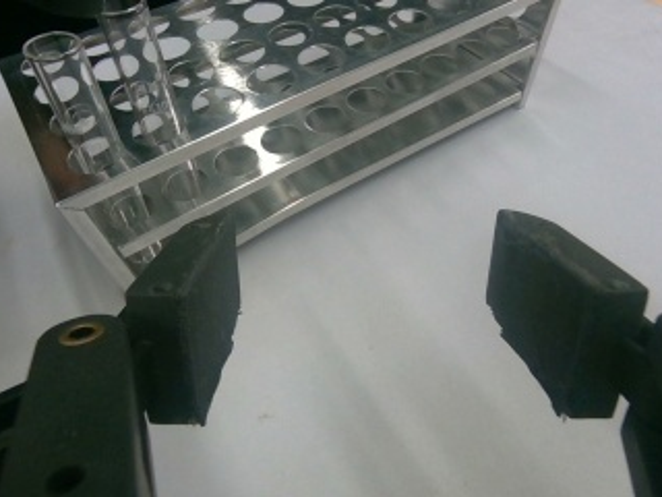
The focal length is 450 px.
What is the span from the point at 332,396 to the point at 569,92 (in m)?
0.24

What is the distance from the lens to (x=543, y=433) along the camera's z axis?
0.16 meters

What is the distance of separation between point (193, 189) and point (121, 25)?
6.5 centimetres

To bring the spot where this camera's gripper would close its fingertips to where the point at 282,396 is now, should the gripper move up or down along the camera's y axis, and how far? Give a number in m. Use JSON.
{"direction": "down", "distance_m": 0.051}

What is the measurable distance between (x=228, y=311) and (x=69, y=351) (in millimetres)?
33

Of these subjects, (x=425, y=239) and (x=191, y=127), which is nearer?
(x=191, y=127)

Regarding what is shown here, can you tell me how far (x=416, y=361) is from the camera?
181 mm

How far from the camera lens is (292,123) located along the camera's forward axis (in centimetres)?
19.9

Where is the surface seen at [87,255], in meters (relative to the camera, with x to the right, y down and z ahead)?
(-0.119, 0.004, 0.220)

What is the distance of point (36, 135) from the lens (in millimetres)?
160

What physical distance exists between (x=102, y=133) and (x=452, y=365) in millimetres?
152

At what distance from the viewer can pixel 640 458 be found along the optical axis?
6.6 centimetres

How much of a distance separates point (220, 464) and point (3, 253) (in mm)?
158

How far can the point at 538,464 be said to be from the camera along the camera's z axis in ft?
0.51

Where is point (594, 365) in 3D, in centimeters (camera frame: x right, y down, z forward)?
(4.4, 2.0, 7.5)

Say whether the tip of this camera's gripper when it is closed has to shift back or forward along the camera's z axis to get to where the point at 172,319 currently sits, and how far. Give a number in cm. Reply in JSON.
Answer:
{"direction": "back", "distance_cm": 4.1}

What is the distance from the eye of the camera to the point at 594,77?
0.28 meters

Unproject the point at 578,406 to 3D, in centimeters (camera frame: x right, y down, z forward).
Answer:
(4.3, 2.8, 7.8)

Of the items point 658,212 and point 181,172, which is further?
point 658,212

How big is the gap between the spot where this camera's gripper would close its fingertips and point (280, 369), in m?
0.09

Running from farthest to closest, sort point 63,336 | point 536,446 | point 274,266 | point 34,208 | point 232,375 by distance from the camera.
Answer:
point 34,208
point 274,266
point 232,375
point 536,446
point 63,336

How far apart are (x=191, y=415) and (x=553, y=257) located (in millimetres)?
69

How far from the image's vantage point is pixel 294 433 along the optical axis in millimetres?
167

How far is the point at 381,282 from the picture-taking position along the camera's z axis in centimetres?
20.3

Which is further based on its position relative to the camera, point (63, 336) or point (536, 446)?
point (536, 446)

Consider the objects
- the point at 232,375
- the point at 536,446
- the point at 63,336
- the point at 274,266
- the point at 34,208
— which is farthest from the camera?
the point at 34,208

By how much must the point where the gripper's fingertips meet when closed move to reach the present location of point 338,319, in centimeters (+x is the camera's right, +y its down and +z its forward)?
(-0.6, 2.4, 8.1)
